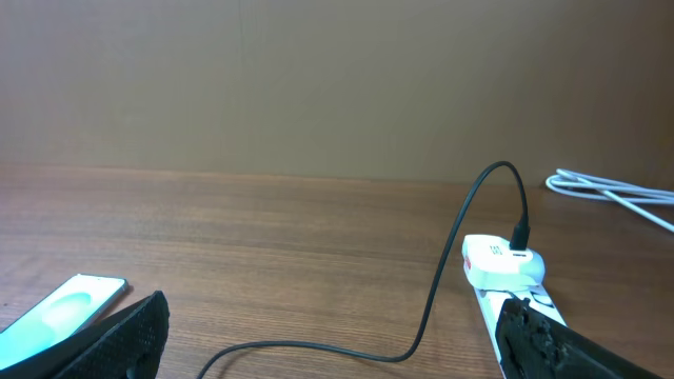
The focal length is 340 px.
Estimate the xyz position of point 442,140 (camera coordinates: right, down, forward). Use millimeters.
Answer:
(192, -84, 600)

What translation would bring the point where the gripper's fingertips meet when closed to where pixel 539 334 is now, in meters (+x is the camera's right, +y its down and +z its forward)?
(0.047, -0.002, -0.019)

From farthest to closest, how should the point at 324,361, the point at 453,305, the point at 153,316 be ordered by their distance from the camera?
the point at 453,305 → the point at 324,361 → the point at 153,316

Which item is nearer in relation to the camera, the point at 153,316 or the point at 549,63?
the point at 153,316

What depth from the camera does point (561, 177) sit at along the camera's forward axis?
1.942ft

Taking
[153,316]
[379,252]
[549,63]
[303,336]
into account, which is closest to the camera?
[153,316]

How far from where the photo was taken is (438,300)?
0.36m

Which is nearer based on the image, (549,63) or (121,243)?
(121,243)

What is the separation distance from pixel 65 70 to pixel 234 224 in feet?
1.48

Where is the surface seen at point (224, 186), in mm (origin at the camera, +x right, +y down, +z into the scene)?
(-194, -3, 610)

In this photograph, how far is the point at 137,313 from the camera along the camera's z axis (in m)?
0.08

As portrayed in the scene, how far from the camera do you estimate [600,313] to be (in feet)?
1.12

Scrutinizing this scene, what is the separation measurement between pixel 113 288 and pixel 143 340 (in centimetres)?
34.0

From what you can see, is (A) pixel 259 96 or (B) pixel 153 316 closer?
(B) pixel 153 316

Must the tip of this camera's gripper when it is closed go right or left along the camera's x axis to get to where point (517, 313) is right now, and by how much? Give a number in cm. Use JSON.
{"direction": "right", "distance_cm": 4.7}

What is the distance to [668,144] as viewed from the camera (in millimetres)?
563

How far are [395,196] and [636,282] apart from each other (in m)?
0.32

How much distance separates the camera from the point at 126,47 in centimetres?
58.4

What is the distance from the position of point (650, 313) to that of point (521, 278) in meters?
0.15

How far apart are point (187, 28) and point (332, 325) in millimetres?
518

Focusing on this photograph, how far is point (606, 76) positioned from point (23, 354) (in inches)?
31.40

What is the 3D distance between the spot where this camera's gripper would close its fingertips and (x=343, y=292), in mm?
285

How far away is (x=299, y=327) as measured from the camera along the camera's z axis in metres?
0.32

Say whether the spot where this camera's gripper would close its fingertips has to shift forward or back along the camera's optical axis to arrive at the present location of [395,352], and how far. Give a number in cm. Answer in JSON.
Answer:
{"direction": "forward", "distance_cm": 20.5}

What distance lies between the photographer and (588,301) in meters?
0.36

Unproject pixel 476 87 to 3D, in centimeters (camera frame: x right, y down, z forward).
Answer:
(23.4, -16.5, 55.6)

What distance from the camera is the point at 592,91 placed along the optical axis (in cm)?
54.0
